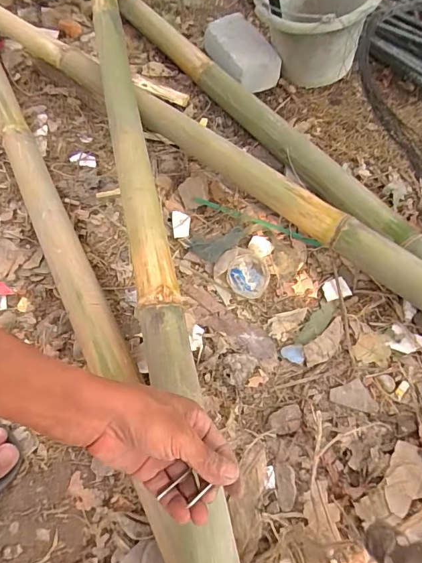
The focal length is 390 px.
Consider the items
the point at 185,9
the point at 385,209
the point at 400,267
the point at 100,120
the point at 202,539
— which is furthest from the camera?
the point at 185,9

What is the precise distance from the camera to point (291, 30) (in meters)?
0.707

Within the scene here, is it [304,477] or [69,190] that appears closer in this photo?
[304,477]

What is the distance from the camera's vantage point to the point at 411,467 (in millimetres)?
475

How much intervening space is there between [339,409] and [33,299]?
48.5cm

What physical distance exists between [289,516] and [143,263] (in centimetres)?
35.0

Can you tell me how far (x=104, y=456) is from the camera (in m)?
0.331

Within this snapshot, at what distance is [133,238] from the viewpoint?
53.1 cm

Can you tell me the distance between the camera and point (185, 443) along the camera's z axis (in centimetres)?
32.9

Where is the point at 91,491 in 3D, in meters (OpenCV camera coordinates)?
(-0.147, 0.259, 0.493)

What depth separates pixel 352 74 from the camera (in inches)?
32.04

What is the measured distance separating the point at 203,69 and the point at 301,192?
0.415 metres

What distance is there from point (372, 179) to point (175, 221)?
0.376 meters

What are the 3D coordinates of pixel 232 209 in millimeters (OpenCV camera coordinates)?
(38, -129, 696)

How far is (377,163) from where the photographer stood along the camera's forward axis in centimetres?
74.5

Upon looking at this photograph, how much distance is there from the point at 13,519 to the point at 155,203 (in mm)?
435

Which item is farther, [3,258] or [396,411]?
[3,258]

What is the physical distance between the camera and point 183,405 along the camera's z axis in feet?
1.171

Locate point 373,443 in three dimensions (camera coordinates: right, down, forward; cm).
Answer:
(20.3, 20.2, 49.3)

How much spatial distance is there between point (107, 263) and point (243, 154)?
0.288 m

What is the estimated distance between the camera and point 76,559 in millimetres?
457

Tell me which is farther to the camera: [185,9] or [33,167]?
[185,9]

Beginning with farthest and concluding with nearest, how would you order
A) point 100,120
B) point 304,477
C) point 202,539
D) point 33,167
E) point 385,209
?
point 100,120, point 33,167, point 385,209, point 304,477, point 202,539
